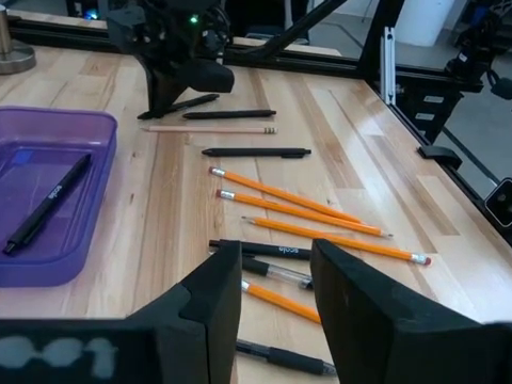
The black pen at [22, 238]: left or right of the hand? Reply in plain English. My answer: left.
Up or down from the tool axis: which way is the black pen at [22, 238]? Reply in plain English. It's down.
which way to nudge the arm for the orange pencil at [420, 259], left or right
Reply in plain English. Confirmed: right.
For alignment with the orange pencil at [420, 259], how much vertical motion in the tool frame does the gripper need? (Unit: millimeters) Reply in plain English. Jog 119 mm down.
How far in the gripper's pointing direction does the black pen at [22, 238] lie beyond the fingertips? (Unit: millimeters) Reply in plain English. About 151 mm.
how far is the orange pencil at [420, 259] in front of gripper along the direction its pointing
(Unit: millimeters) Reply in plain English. Estimated 201 mm.
